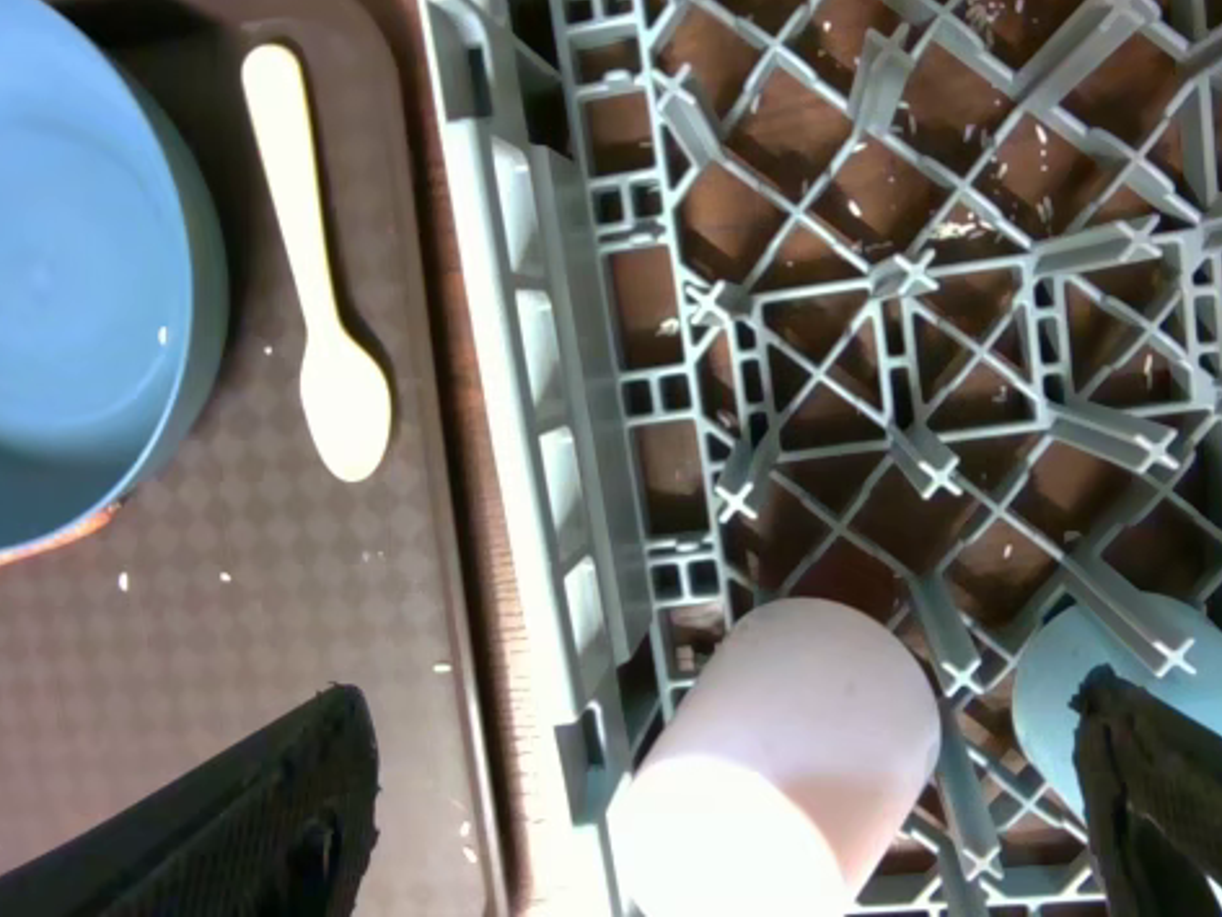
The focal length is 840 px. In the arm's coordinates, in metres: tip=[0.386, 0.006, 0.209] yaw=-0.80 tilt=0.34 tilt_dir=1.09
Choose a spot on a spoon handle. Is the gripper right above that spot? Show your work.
Spoon handle: pixel (270, 73)
Spot straight below the gripper: (773, 490)
Gap right in the picture ≈ -0.186 m
Gap up in the picture ≈ 0.147 m
Picture right, in the arm's axes = (cos(yaw), sin(yaw)) = (cos(-0.80), sin(-0.80)) = (0.697, -0.717)
Picture up, in the arm's axes = (-sin(yaw), cos(yaw)) = (0.717, 0.697)
Move = gap right × picture right + gap up × picture up = -0.186 × (0.697, -0.717) + 0.147 × (0.717, 0.697) = (-0.024, 0.236) m
Target = tip + move = (0.386, 0.006) + (-0.024, 0.236) = (0.362, 0.242) m
Length of the move = √((-0.024)² + 0.236²) = 0.237 m
Lined up (within 0.02 m)? 0.237 ≥ 0.02, so no
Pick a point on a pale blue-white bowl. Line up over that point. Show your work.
Pale blue-white bowl: pixel (58, 270)
Spot straight below the gripper: (773, 490)
Gap right in the picture ≈ -0.283 m
Gap up in the picture ≈ 0.078 m
Picture right, in the arm's axes = (cos(yaw), sin(yaw)) = (cos(-0.80), sin(-0.80)) = (0.697, -0.717)
Picture up, in the arm's axes = (-sin(yaw), cos(yaw)) = (0.717, 0.697)
Move = gap right × picture right + gap up × picture up = -0.283 × (0.697, -0.717) + 0.078 × (0.717, 0.697) = (-0.141, 0.257) m
Target = tip + move = (0.386, 0.006) + (-0.141, 0.257) = (0.245, 0.263) m
Length of the move = √((-0.141)² + 0.257²) = 0.293 m
Lined up before the move (within 0.02 m)? 0.293 ≥ 0.02, so no
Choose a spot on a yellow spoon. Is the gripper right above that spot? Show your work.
Yellow spoon: pixel (345, 387)
Spot straight below the gripper: (773, 490)
Gap right in the picture ≈ -0.162 m
Gap up in the picture ≈ 0.034 m
Picture right, in the arm's axes = (cos(yaw), sin(yaw)) = (cos(-0.80), sin(-0.80)) = (0.697, -0.717)
Picture up, in the arm's axes = (-sin(yaw), cos(yaw)) = (0.717, 0.697)
Move = gap right × picture right + gap up × picture up = -0.162 × (0.697, -0.717) + 0.034 × (0.717, 0.697) = (-0.089, 0.140) m
Target = tip + move = (0.386, 0.006) + (-0.089, 0.140) = (0.297, 0.146) m
Length of the move = √((-0.089)² + 0.140²) = 0.166 m
Lined up (within 0.02 m)? 0.166 ≥ 0.02, so no
